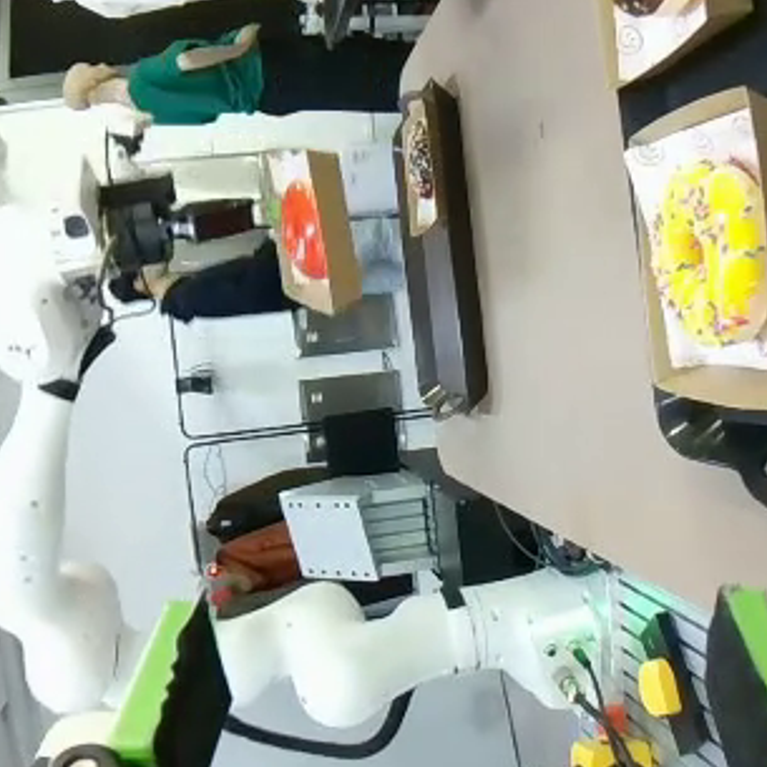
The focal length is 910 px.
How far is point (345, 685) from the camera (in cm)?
103.9
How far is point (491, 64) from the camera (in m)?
0.86
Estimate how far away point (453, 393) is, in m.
1.09
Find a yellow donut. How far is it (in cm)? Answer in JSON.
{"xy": [707, 240], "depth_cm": 43.0}
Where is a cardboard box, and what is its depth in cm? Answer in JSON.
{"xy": [305, 202], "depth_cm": 74.2}
